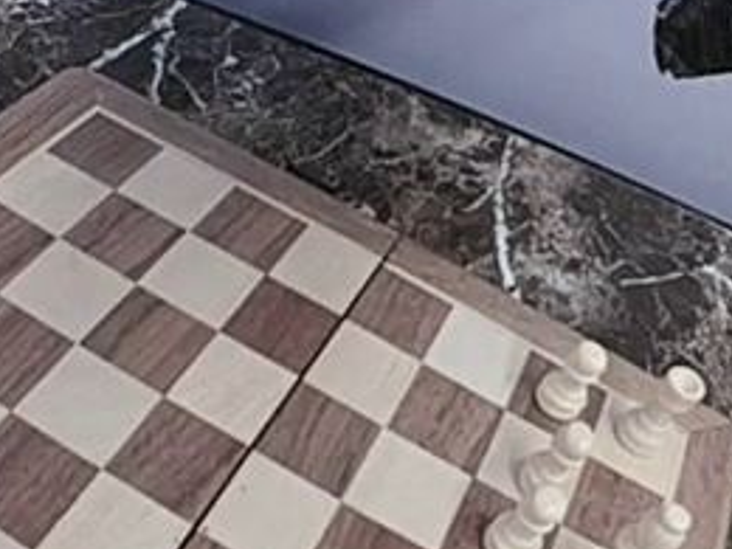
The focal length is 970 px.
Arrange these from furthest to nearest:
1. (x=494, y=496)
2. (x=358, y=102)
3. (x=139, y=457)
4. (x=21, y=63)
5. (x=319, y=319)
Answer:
(x=358, y=102)
(x=21, y=63)
(x=319, y=319)
(x=494, y=496)
(x=139, y=457)

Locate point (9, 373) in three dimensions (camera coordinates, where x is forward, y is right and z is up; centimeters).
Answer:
(25.3, -9.8, -2.7)

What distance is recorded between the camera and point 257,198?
33.3 centimetres

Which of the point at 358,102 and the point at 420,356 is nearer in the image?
the point at 420,356

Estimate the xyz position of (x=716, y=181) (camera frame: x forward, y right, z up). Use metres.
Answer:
(0.538, 0.204, 0.054)

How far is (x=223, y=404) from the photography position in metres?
0.268

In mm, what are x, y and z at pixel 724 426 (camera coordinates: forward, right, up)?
(326, 128, -54)

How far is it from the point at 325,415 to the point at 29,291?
0.311 feet

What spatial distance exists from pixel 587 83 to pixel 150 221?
0.978ft

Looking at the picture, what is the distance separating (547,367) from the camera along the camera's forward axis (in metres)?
0.319

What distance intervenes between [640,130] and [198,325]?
1.094 ft

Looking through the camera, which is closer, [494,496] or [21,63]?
[494,496]

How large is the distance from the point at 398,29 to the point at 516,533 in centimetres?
34.2

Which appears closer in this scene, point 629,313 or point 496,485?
point 496,485

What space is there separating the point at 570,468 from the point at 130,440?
123 mm

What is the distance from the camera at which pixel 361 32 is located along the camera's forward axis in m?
0.534

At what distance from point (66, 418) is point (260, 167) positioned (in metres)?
0.131

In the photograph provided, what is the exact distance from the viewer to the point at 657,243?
1.436 feet

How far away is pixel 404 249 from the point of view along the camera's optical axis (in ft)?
1.107

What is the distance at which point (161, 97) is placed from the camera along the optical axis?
40.1cm

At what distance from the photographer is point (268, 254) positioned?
316 mm

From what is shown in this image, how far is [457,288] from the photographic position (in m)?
0.331

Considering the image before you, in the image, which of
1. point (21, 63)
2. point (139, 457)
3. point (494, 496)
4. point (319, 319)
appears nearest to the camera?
point (139, 457)
